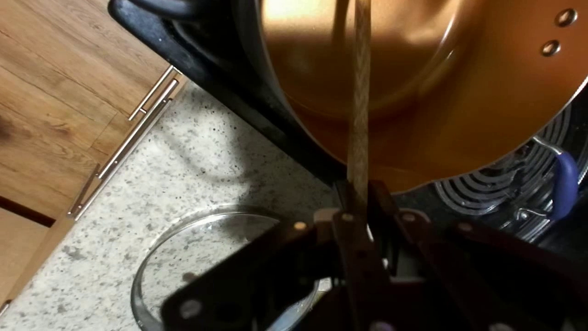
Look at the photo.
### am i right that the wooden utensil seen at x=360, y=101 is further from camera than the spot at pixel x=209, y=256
no

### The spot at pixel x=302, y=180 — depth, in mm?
around 402 mm

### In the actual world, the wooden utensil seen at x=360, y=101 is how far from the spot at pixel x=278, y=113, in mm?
around 149 mm

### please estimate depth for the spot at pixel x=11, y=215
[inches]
around 41.7 in

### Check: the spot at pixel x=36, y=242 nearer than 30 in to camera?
no

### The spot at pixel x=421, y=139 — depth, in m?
around 0.271 m

